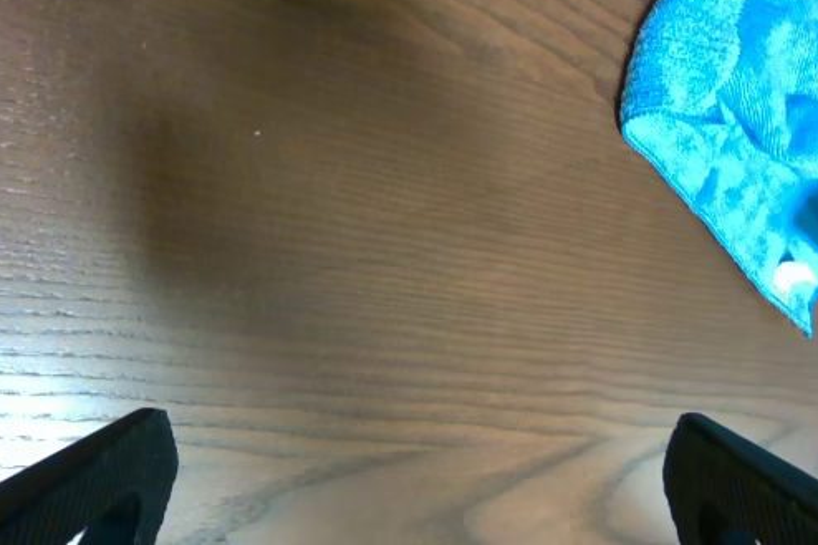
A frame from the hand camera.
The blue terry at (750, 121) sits 13.3 inches from the gripper's fingertips.
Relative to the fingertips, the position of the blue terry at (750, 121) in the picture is higher.
